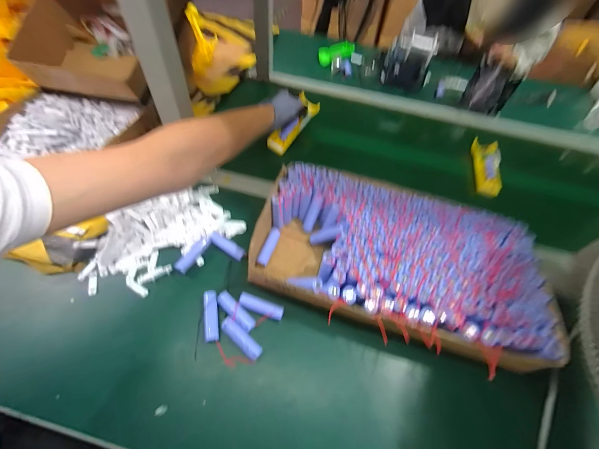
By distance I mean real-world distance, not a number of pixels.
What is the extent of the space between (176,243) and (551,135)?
3.245 ft

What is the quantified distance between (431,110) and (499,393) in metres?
0.699

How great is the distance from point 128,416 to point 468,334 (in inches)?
16.58

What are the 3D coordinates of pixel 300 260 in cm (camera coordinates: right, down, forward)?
(0.2, 5.8, 42.8)

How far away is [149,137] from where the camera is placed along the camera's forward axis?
0.995ft

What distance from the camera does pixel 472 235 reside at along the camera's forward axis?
1.341 ft

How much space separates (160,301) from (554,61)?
1.693 m

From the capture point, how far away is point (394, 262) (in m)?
0.374

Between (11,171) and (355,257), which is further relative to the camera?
(355,257)

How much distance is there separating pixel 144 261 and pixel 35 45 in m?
0.471

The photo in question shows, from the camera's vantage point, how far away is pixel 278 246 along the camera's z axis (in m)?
0.441

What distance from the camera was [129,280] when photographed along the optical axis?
0.392m

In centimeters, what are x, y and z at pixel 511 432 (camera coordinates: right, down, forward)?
(26.8, 26.4, 33.4)

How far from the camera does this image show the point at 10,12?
0.565 m

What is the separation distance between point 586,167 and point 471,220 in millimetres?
1041

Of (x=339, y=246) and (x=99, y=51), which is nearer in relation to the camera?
(x=339, y=246)

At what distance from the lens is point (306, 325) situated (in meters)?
0.387

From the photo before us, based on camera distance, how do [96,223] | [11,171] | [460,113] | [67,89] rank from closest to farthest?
[11,171] → [96,223] → [67,89] → [460,113]

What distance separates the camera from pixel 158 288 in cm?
39.9

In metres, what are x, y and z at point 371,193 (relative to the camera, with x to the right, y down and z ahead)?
(0.122, -0.053, 0.445)

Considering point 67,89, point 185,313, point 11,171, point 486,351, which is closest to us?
point 11,171

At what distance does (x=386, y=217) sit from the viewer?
421 millimetres

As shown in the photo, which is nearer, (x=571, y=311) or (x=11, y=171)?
(x=11, y=171)
